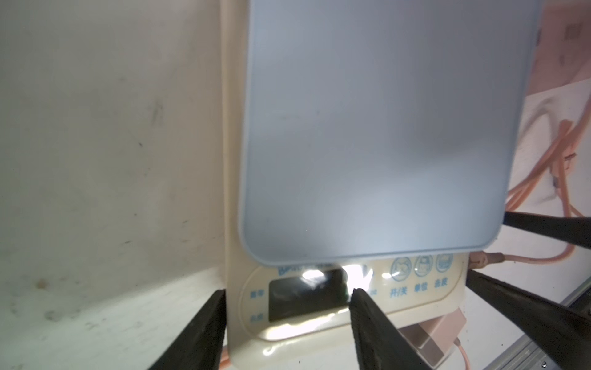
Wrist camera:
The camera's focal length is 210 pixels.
1. I'd like to know which is nearer the camera: the spot at pixel (x=188, y=151) or the adapter @ (x=428, y=339).
the spot at pixel (x=188, y=151)
2. Camera distance of the button panel @ (x=418, y=278)? No need to be exact.
about 0.10 meters
3. Estimate the camera's range to the scale @ (x=378, y=128). No need to be exact.
about 0.08 meters
4. Depth of the spot at pixel (x=437, y=138) from the viewer? No need to be exact.
about 0.08 meters
